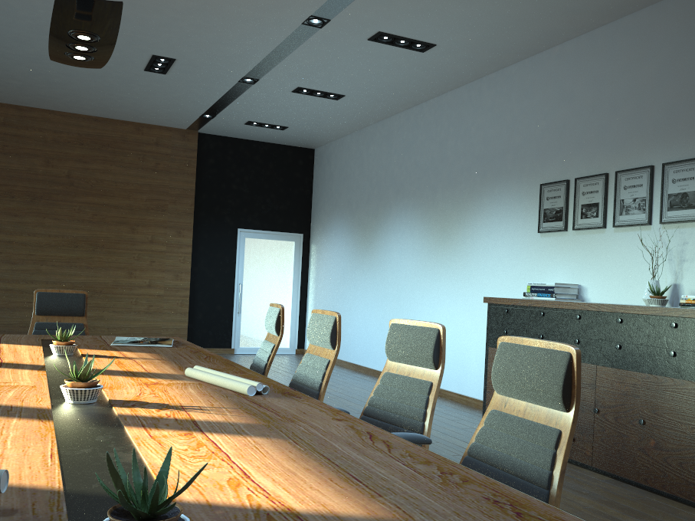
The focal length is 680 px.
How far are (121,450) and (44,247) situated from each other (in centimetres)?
942

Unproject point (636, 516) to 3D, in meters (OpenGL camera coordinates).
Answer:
(1.70, -1.50, -3.94)

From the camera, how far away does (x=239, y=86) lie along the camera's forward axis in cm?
867

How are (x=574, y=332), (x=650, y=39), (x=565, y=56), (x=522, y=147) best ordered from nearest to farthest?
(x=574, y=332), (x=650, y=39), (x=565, y=56), (x=522, y=147)

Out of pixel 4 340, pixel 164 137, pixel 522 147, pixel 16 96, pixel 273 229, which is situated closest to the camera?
pixel 4 340

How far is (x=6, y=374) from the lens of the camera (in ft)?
9.85

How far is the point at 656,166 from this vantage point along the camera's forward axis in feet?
18.0

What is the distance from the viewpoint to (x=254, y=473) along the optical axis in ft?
5.39

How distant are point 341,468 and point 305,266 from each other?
10521 mm

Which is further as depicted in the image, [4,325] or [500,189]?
[4,325]

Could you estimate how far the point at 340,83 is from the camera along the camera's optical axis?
8.30m

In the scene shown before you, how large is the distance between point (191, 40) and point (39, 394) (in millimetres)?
5316

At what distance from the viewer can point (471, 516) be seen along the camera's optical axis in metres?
1.40

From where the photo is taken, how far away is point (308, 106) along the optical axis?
9.44 metres

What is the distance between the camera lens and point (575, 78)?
641 centimetres

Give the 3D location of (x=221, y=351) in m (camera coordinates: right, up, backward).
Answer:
(-2.14, -1.55, -11.51)

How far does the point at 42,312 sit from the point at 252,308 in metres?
6.55

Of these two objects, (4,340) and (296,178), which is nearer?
(4,340)

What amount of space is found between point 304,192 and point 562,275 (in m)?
6.63

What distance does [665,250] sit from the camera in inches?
211

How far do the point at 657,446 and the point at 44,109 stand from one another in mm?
9552

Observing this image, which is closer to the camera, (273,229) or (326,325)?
(326,325)

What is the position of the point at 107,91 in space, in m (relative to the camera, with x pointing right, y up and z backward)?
(-3.22, 2.27, -9.19)
